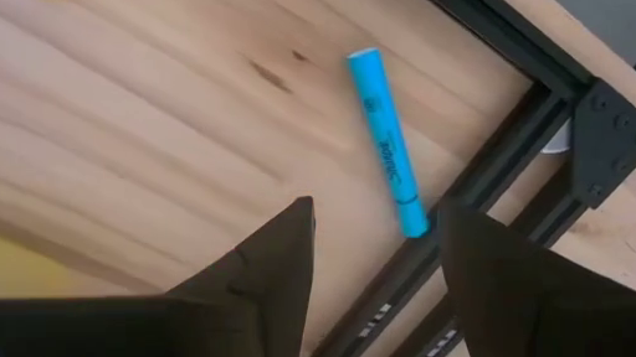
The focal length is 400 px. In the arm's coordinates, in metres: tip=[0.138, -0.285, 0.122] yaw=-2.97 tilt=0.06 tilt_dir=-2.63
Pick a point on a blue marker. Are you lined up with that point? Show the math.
Blue marker: pixel (367, 70)
Going straight down, the gripper lands at: (344, 103)
Offset right in the picture ≈ 0.011 m
Offset up in the picture ≈ 0.021 m
Picture right, in the arm's axes = (cos(yaw), sin(yaw)) = (cos(-2.97), sin(-2.97)) = (-0.985, -0.171)
Picture up, in the arm's axes = (-sin(yaw), cos(yaw)) = (0.171, -0.985)
Move = offset right * picture right + offset up * picture up = 0.011 * (-0.985, -0.171) + 0.021 * (0.171, -0.985) = (-0.007, -0.023) m
Target = tip + move = (0.138, -0.285) + (-0.007, -0.023) = (0.131, -0.308) m
Length of the move = sqrt((-0.007)^2 + (-0.023)^2) = 0.024 m
Lined up (within 0.02 m)? 0.024 >= 0.02, so no
